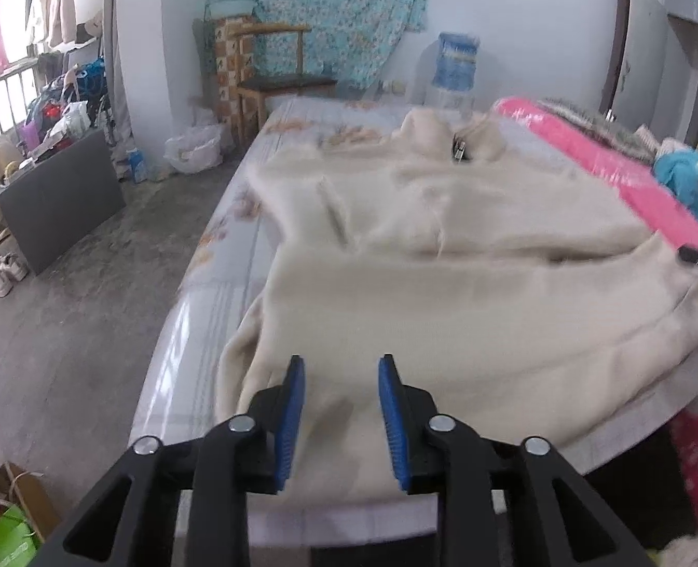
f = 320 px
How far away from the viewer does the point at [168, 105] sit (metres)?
1.239
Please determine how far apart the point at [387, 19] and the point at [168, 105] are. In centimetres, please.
136.5
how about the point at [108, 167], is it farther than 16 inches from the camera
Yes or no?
Yes
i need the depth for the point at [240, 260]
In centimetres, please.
22.2
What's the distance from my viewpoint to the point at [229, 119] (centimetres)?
158.7
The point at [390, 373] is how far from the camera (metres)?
0.102
